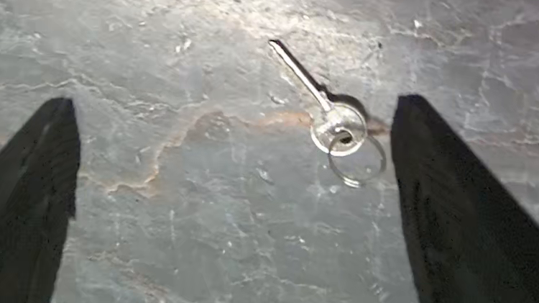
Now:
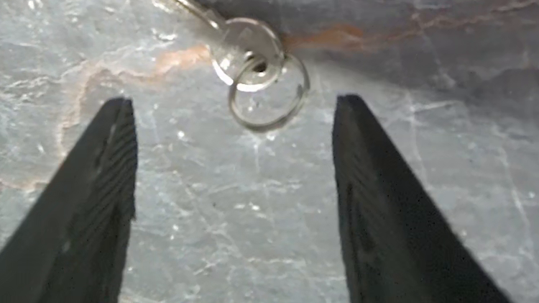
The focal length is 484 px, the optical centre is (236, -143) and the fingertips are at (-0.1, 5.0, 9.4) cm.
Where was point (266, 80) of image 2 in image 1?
[347, 150]
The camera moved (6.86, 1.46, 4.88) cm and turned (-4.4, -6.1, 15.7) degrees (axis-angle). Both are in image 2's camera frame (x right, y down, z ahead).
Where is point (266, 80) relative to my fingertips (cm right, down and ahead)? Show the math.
Same point in image 1: (347, 150)
Lens distortion: small
Corrected for the turn = (347, 150) rotated by (4.4, 6.1, -15.7) degrees = (468, 65)
Shift in x = 468 - 266 = 202 px
Pixels from centre = 468 - 236 = 232 px
Depth = (focal length · move right - pixels from centre · move ahead) / shift = (484 · 6.86 - 232 · 4.88) / 202 = (3320.24 - 1132.16) / 202 = 2188.08 / 202 = 10.8 cm
Right of the camera ≈ 0.7 cm
Down from the camera ≈ 4.7 cm
From the fingertips = (right, down, depth) - fingertips = (0.7, 4.7, 10.8) - (-0.1, 5.0, 9.4) = (0.8, -0.3, 1.4) cm
Would the fingertips close on that exact spot? maybe
